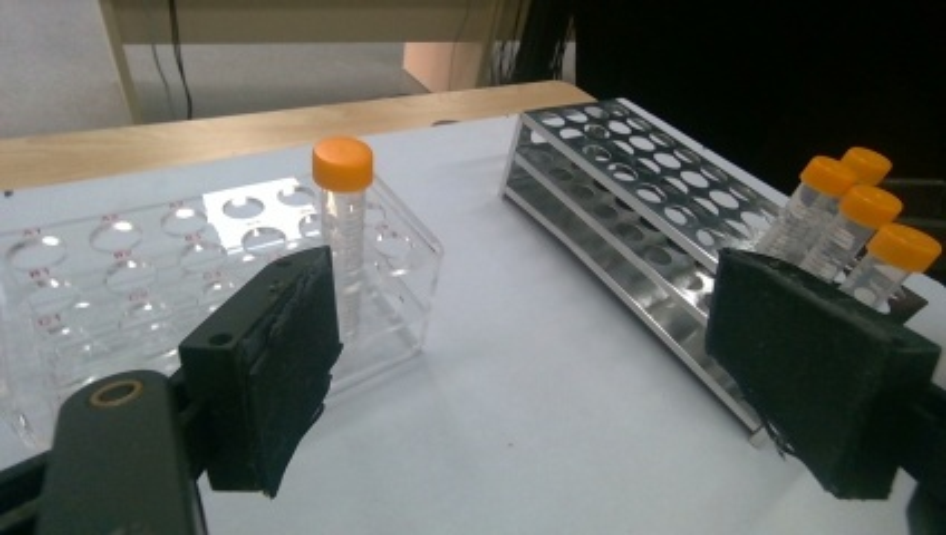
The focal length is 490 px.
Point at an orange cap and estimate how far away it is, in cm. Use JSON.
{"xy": [342, 157], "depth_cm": 16.6}
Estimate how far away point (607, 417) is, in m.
0.255
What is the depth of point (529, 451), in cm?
23.2
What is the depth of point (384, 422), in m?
0.229
